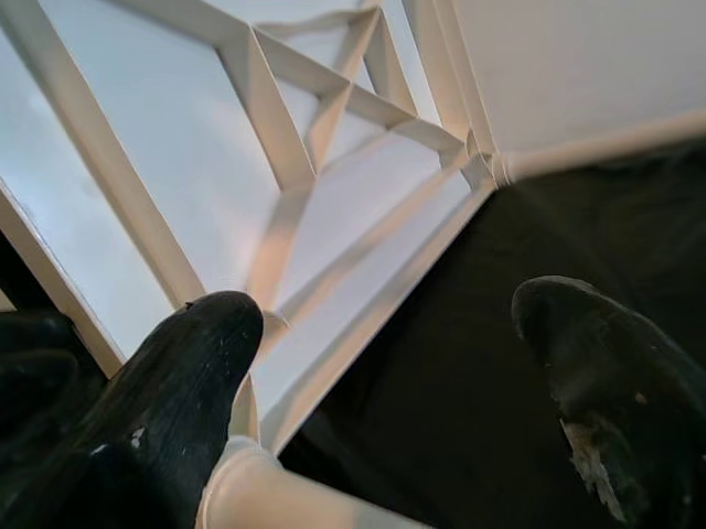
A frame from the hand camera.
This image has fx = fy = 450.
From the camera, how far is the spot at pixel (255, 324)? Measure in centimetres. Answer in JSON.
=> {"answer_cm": 9.8}
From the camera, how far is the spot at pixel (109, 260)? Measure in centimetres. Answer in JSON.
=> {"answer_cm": 22.0}
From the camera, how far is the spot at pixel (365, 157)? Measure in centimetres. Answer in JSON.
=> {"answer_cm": 39.6}
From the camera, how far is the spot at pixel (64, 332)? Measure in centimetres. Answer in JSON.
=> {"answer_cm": 16.1}
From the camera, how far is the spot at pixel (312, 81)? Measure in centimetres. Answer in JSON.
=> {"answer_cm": 33.5}
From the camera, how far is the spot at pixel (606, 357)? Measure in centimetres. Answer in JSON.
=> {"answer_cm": 7.2}
